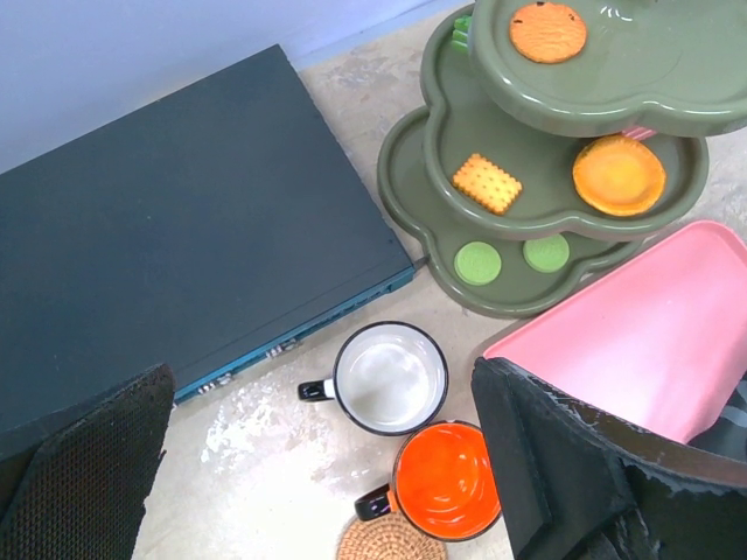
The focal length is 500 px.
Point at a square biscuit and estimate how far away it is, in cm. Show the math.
Position in the image: (482, 180)
Edges: (461, 167), (513, 201)
Span in pixels = sqrt((513 - 461)^2 + (201 - 167)^2) = 62 px
Physical span ≈ 4.7 cm
Depth = focal length * physical span / span in pixels = 500 * 4.7 / 62 = 37.9 cm
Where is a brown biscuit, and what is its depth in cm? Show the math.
Position in the image: (547, 29)
Edges: (510, 32), (586, 32)
Span in pixels = 586 - 510 = 76 px
Physical span ≈ 4.3 cm
Depth = focal length * physical span / span in pixels = 500 * 4.3 / 76 = 28.3 cm
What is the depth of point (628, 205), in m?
0.354
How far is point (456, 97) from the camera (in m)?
0.399
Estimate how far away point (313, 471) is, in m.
0.462
